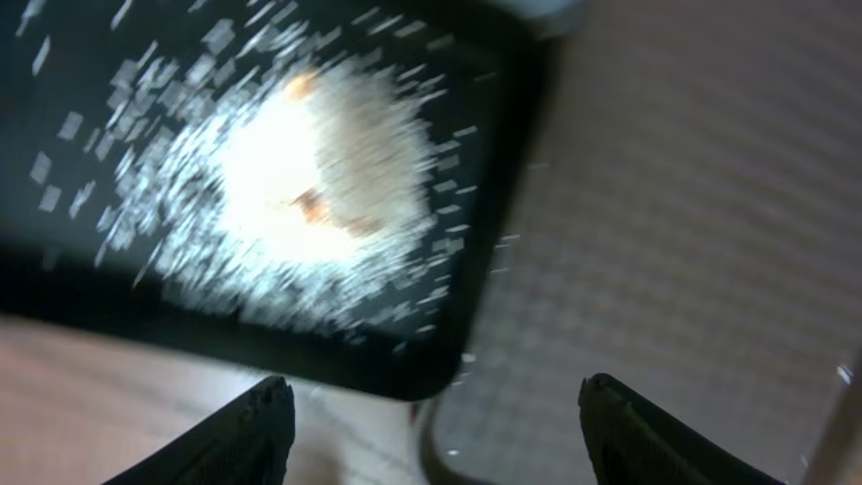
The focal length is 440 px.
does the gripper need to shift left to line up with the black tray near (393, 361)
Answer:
yep
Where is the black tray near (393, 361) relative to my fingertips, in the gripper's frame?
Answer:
left: 0.021 metres, down: 0.090 metres, forward: 0.114 metres
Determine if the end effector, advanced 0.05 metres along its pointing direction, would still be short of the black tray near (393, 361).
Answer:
yep
